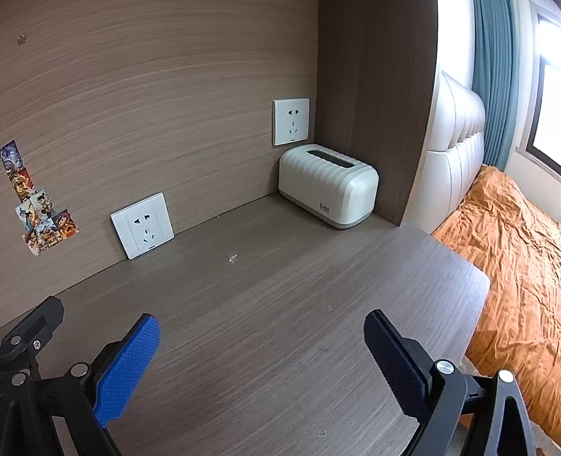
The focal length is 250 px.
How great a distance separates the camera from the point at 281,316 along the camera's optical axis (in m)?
0.279

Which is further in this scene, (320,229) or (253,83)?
(320,229)

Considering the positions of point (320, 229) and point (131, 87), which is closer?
point (131, 87)

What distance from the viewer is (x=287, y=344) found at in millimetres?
250

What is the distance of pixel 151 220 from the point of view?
33.8cm

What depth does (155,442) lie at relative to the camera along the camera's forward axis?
0.489 ft

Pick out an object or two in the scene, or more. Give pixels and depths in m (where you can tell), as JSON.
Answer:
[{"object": "orange bedspread", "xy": [531, 272]}, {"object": "small white scrap", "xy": [232, 259], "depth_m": 0.353}, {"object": "worktop", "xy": [262, 367], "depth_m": 0.228}]

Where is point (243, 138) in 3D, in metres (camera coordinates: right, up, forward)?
(-0.058, 0.146, 0.391)

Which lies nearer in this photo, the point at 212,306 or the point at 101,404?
the point at 101,404

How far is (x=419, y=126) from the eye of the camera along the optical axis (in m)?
0.324

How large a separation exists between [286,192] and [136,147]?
27.2 centimetres

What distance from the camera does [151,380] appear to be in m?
0.201

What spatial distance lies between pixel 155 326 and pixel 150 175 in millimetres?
278

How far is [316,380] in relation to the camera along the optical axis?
0.217 m

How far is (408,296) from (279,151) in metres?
0.327

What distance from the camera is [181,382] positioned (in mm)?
206

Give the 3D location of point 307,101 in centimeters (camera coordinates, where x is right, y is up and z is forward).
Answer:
(5.3, 23.6, 43.0)

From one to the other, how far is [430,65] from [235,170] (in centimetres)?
35.7
